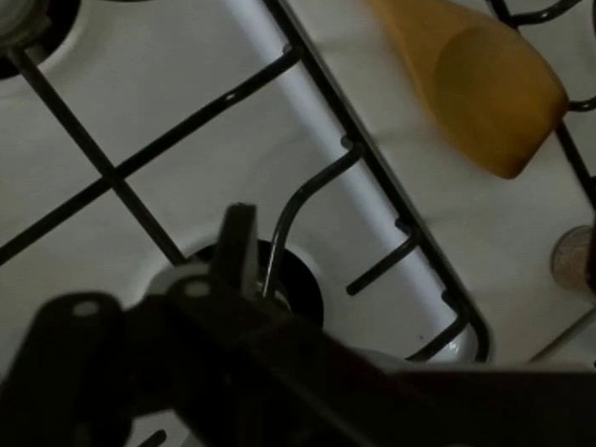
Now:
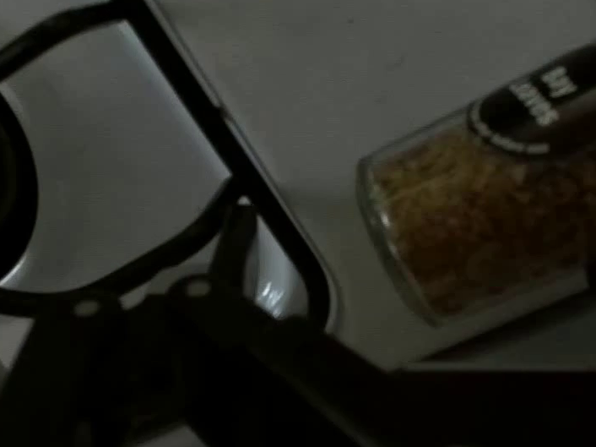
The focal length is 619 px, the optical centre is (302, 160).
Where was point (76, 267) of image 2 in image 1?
hidden
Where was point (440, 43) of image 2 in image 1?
[531, 219]
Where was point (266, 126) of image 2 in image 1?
[465, 264]
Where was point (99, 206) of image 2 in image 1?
[359, 322]
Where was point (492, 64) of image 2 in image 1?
[549, 224]
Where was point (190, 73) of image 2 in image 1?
[432, 246]
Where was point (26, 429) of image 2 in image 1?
on the gripper
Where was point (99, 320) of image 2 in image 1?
on the gripper
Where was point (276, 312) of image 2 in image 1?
[458, 358]
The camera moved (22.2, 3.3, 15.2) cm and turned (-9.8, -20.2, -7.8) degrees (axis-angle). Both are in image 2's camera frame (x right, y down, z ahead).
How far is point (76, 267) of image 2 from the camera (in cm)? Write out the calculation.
In image 1: hidden, so can't triangulate
Depth ≈ 21.1 cm
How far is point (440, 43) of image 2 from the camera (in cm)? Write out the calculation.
In image 1: (531, 219)
Lens distortion: small
Without the rotation = (531, 219) rotated by (9.8, 20.2, 7.8) degrees = (822, 168)
Disparity in x = 822 − 440 = 382 px
Pixels from centre = 822 − 302 = 520 px
Depth = (focal length × move right − pixels from centre × move ahead) ÷ disparity = (619 × 22.2 − 520 × 15.2) ÷ 382 = (13741.8 − 7904) ÷ 382 = 5837.8 ÷ 382 = 15.3 cm
